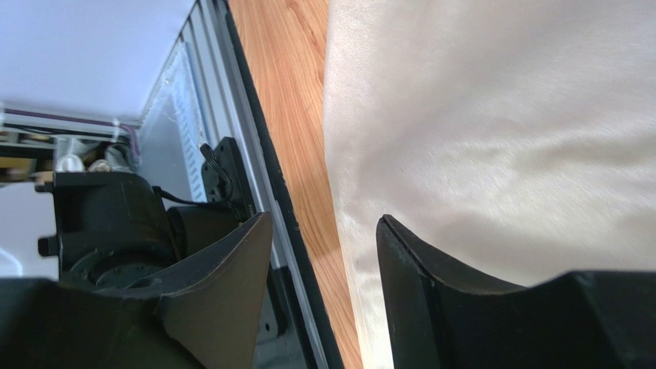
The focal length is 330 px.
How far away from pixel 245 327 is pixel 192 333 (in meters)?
0.044

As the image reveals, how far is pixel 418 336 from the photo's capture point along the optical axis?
0.266 ft

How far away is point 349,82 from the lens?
23.6 centimetres

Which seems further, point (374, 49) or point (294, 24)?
point (294, 24)

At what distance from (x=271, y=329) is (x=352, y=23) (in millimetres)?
250

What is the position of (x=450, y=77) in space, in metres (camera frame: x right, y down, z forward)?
(0.070, -0.059, 0.182)

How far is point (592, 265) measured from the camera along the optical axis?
13.6cm

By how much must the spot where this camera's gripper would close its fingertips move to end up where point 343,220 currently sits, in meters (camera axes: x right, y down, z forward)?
(0.015, 0.009, 0.087)

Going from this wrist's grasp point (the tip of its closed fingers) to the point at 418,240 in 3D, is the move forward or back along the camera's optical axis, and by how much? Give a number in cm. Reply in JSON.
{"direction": "back", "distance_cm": 4.1}

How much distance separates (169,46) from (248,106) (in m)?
0.237

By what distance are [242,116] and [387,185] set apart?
19.1cm

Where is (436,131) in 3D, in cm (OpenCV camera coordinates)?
(6.4, -2.9, 18.7)

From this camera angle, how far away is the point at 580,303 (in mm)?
34

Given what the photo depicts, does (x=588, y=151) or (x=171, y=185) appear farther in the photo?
(x=171, y=185)

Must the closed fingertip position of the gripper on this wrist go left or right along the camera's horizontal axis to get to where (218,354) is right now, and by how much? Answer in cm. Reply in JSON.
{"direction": "left", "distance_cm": 2.5}

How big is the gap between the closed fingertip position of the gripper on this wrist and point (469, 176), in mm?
84

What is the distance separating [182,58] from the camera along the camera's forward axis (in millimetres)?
442

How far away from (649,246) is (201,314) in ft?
0.522

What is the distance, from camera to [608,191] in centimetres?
13.3

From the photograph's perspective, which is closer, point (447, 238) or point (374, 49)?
point (447, 238)

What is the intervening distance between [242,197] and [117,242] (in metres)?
0.120

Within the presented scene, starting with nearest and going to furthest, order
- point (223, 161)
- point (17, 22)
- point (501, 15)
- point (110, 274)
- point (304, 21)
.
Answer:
point (501, 15), point (110, 274), point (304, 21), point (223, 161), point (17, 22)

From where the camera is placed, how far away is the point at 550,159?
0.148m

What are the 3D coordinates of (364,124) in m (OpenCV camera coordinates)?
(0.028, -0.040, 0.226)

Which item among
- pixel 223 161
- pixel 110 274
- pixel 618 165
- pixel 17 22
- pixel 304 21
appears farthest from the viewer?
pixel 17 22

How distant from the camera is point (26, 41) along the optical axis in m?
0.403

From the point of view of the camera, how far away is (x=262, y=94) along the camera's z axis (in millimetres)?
316
